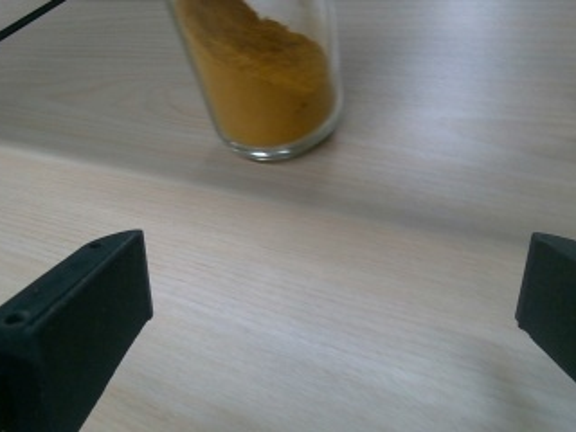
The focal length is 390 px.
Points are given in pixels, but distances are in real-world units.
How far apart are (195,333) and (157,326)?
1.6cm

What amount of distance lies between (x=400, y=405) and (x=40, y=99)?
0.32 metres

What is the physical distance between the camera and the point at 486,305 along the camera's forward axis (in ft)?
0.46

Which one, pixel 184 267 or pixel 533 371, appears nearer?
pixel 533 371

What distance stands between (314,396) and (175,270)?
0.259 feet

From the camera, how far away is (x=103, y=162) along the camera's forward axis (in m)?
0.23

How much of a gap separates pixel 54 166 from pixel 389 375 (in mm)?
219

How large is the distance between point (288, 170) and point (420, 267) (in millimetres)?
82

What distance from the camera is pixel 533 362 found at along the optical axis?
124mm

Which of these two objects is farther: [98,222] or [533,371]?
[98,222]

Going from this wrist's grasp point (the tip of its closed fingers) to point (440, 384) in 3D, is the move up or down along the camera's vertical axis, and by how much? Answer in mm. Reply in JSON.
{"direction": "down", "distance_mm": 48}

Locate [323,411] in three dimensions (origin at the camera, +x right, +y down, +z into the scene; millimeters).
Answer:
(11, 63, 126)

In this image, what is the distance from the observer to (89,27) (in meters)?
0.38

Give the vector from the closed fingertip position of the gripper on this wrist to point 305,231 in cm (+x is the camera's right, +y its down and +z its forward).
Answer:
(-0.4, 0.0, 6.1)

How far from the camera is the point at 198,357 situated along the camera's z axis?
0.475 ft

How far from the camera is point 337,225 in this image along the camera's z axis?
0.17m

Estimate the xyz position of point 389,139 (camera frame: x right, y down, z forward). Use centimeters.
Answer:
(5.2, -3.9, 20.0)

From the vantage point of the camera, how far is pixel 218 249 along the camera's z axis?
0.574 ft

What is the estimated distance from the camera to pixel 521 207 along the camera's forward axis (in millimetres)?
161

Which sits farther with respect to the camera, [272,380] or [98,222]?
[98,222]

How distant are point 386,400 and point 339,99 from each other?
147mm

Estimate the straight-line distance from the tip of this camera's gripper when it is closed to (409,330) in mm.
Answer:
54

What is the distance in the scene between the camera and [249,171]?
20.3 centimetres

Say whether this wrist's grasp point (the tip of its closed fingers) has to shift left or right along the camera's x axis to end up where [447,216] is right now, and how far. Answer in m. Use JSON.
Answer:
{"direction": "right", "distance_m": 0.057}

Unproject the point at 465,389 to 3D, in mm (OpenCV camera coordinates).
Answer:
(57, 55, 123)
